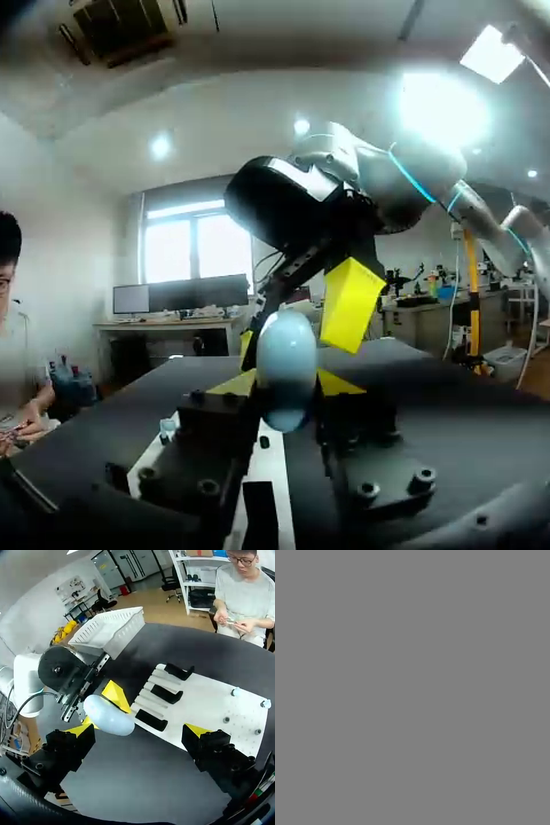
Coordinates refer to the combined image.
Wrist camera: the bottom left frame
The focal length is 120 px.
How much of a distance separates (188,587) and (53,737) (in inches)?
86.26

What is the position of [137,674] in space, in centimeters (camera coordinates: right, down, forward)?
(0.1, -3.5, 32.9)

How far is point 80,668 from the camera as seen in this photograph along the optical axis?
183mm

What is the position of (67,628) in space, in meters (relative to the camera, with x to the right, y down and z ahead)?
(-1.694, -1.392, 2.323)

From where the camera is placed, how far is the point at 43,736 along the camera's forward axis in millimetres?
373

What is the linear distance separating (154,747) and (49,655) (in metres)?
0.24

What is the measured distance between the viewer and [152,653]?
349mm

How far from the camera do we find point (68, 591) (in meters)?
2.62

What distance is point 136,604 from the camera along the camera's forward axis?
101.86 inches

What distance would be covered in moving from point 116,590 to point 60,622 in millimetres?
2496

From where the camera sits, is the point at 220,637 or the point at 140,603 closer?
the point at 220,637

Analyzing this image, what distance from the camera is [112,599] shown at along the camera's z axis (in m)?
3.68

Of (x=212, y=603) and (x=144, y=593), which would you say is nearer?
(x=212, y=603)

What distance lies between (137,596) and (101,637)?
3549 mm

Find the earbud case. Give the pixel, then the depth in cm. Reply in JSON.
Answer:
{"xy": [109, 715], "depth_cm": 10.3}

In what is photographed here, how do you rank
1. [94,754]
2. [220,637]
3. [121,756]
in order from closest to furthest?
[121,756]
[94,754]
[220,637]

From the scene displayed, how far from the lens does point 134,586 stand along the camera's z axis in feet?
10.73

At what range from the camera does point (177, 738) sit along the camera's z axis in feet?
0.67
